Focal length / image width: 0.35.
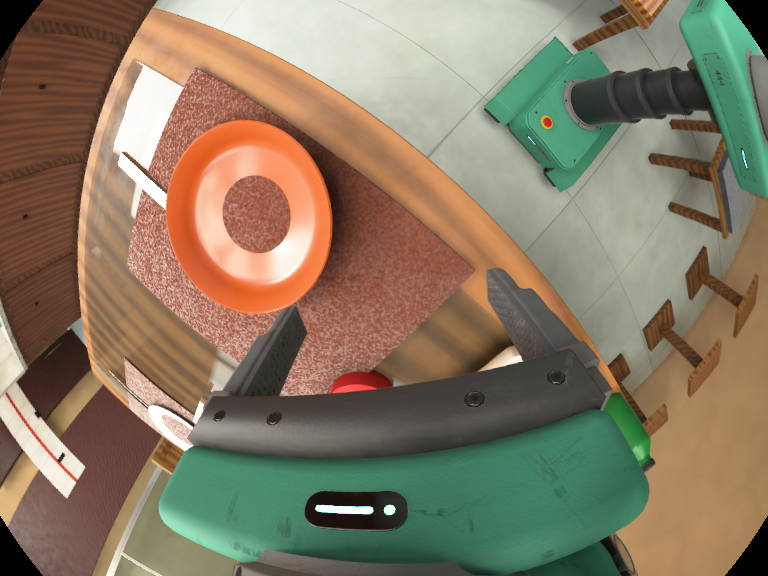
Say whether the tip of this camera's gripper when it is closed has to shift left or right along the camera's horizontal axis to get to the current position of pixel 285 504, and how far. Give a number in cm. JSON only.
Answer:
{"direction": "left", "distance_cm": 2.3}

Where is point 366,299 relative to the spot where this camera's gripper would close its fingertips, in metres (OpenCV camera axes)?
(-0.026, 0.006, 0.184)

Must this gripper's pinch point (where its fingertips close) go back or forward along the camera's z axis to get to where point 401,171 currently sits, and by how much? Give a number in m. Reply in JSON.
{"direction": "forward", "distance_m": 0.123}

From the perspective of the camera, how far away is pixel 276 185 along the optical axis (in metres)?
0.277

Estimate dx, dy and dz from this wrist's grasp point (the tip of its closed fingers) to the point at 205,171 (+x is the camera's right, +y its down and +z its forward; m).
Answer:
(-0.221, -0.150, 0.103)

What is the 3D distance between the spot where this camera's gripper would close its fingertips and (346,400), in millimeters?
92

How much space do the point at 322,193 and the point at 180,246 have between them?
204mm

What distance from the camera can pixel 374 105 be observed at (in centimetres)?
86.8

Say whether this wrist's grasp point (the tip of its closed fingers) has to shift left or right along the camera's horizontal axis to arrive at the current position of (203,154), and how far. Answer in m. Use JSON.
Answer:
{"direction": "left", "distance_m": 0.211}

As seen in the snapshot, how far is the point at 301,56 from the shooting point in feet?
2.516

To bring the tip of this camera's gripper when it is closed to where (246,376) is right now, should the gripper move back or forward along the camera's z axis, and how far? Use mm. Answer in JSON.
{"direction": "back", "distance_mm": 53}

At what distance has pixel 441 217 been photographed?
0.970ft

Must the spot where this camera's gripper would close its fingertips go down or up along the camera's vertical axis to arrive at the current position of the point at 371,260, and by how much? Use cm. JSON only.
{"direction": "up", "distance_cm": 4.1}

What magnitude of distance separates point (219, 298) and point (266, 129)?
209 millimetres

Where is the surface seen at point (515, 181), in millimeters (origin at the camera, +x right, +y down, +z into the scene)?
(547, -443, 967)

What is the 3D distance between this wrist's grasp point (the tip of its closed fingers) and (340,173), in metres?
0.185

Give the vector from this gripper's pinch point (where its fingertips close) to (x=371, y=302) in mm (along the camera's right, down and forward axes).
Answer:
(-20, 9, 186)

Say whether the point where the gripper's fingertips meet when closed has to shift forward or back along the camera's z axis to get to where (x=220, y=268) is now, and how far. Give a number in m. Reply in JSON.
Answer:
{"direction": "forward", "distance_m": 0.158}

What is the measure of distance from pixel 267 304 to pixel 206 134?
0.209m

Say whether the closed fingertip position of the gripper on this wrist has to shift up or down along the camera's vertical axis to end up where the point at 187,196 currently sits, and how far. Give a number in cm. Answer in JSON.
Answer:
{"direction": "up", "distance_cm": 12.3}
